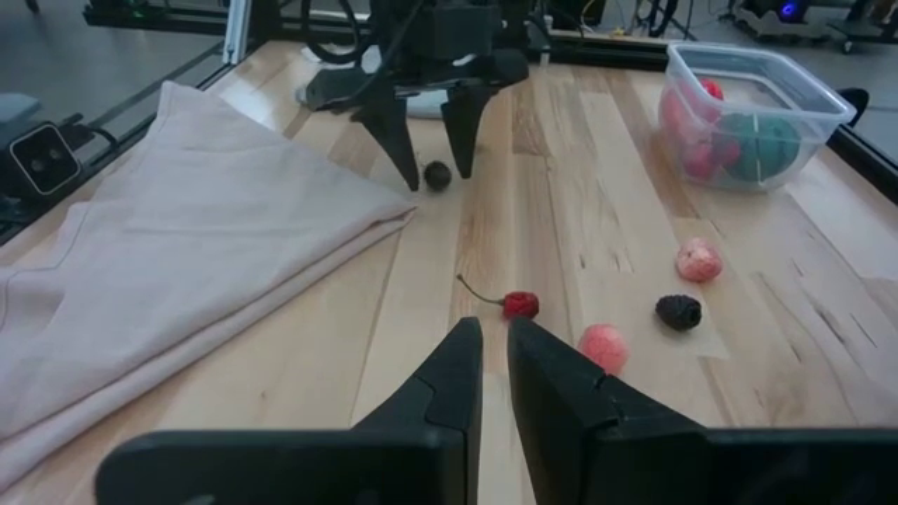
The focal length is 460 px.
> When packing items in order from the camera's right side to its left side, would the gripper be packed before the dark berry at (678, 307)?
no
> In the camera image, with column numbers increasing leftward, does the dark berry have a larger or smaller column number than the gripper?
smaller
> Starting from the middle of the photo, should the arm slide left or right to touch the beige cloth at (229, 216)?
left
